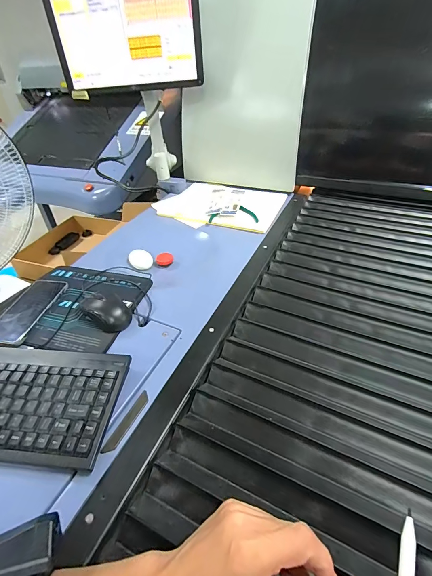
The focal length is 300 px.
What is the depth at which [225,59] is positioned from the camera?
0.845 m

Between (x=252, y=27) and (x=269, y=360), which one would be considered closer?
(x=269, y=360)

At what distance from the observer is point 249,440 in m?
0.382

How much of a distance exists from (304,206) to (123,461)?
30.13 inches

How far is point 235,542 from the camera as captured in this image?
0.223 m

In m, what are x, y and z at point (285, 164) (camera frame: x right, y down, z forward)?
(0.210, -0.377, 0.912)

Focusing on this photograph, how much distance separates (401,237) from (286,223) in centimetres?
26.6

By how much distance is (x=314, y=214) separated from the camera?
2.748 feet

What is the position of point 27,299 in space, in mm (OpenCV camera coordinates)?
(-362, 21, 572)

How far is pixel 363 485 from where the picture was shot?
1.109ft

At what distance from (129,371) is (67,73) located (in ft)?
2.757

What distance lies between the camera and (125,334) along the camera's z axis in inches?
20.01

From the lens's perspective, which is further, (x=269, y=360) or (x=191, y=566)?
(x=269, y=360)

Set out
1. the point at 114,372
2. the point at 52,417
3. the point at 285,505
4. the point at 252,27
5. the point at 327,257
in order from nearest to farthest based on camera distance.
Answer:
the point at 285,505
the point at 52,417
the point at 114,372
the point at 327,257
the point at 252,27

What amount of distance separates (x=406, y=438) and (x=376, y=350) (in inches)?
5.22

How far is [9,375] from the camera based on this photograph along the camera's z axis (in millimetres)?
420

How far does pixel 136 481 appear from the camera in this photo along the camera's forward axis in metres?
0.343

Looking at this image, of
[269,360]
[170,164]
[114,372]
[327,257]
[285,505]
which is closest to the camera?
[285,505]

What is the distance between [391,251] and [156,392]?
1.887ft

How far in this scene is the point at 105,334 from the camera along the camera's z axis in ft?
1.666

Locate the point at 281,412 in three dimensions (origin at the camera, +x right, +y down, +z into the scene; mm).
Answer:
(85, 162, 411)

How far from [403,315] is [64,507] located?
556mm

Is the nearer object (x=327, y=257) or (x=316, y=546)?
(x=316, y=546)
